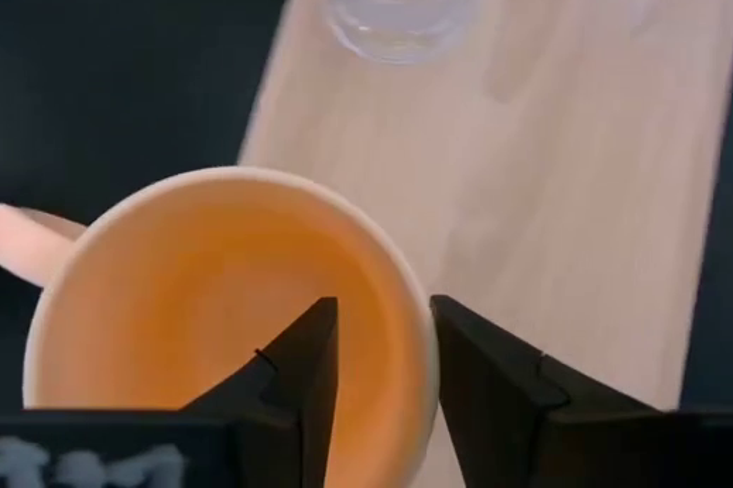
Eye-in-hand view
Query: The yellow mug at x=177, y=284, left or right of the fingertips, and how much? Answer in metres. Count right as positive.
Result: -0.054
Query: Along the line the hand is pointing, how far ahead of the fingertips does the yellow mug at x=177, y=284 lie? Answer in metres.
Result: 0.016
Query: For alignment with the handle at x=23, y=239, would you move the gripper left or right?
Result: left
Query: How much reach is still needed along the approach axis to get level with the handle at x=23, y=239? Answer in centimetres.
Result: 0.9
